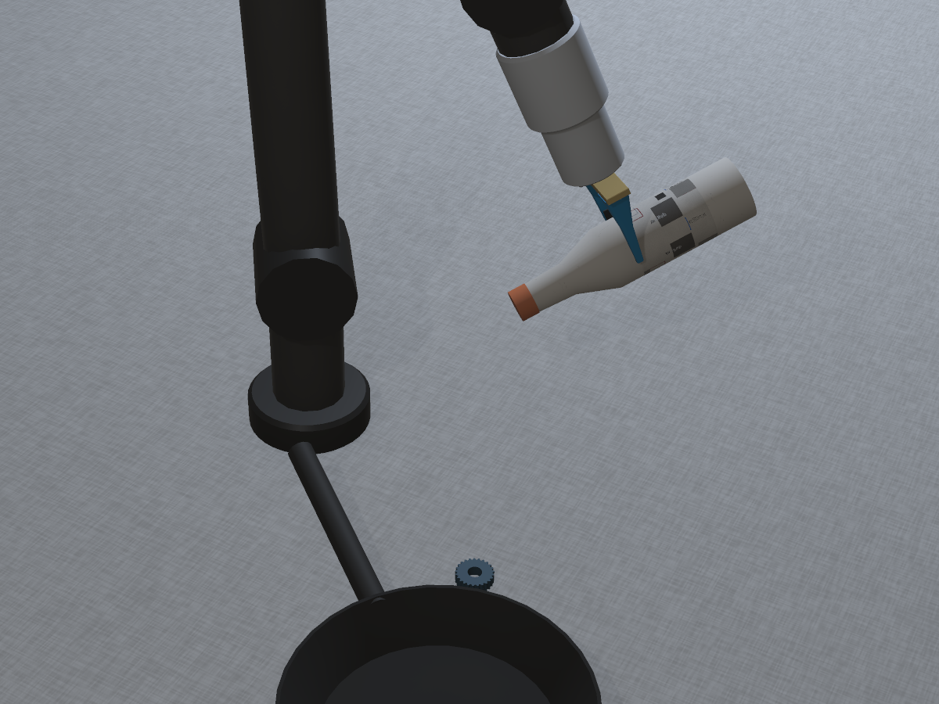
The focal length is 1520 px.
### how far between the gear near (475, 569) and the point at (397, 678)
Measure in cm.
13 cm

### What depth would a depth sensor at the camera report for the point at (326, 220) (cm)?
129 cm

### How far away does the bottle near (656, 234) sit from the point where this was shot (cm)?
135 cm

### Find the depth of the gear near (475, 569). Measure in cm.
128 cm

